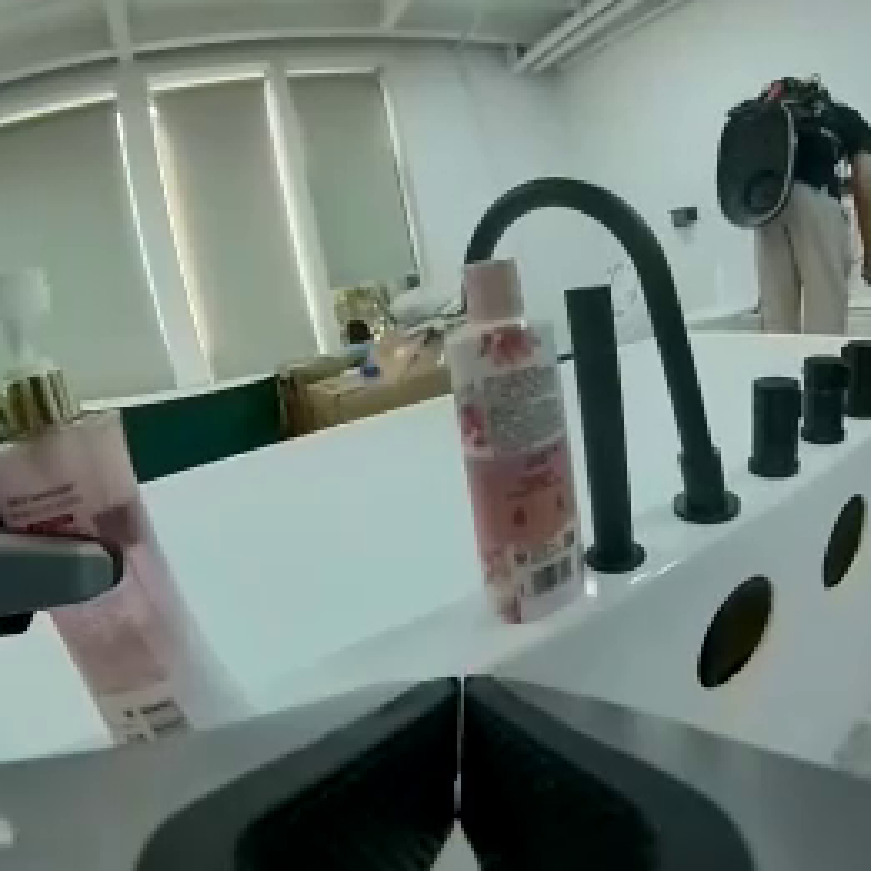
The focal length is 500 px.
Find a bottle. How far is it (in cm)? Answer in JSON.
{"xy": [508, 382], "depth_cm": 24.7}
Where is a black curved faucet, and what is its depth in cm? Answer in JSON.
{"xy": [709, 502], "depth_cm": 34.7}
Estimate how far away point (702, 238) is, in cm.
289.9
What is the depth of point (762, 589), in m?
0.37
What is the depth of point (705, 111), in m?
2.55
